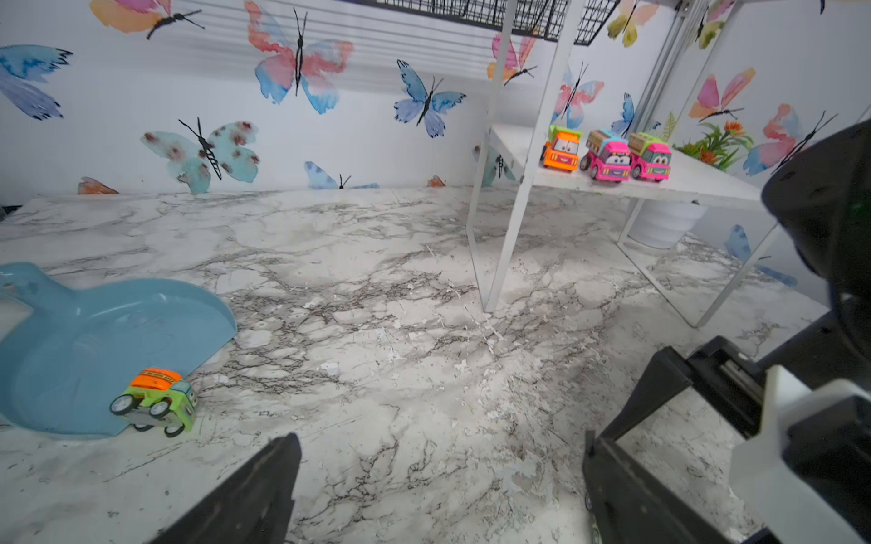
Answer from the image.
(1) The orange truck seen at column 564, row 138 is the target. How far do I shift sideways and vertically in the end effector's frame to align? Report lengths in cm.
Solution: Right: 11.0 centimetres; up: 6.8 centimetres
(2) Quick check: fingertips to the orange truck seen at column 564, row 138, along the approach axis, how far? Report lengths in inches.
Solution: About 9.1 inches
